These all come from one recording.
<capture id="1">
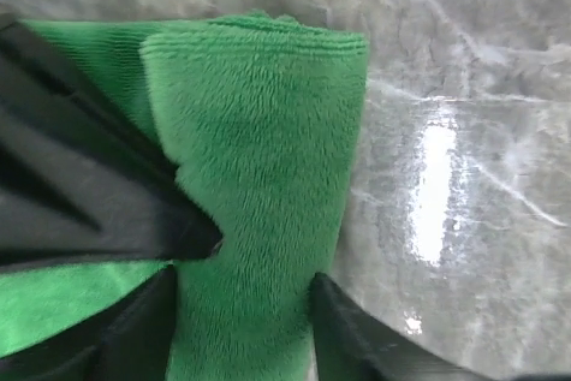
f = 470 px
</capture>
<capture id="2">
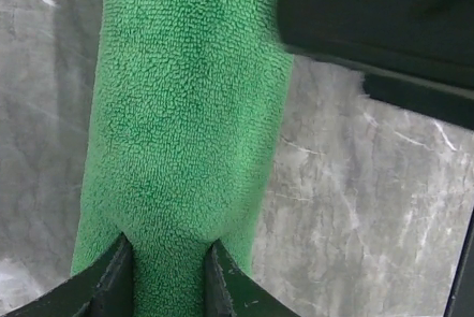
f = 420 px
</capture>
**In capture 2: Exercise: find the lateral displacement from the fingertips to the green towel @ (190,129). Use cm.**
0.6 centimetres to the right, roughly.

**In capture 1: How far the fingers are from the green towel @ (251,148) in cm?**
4.4 centimetres, roughly.

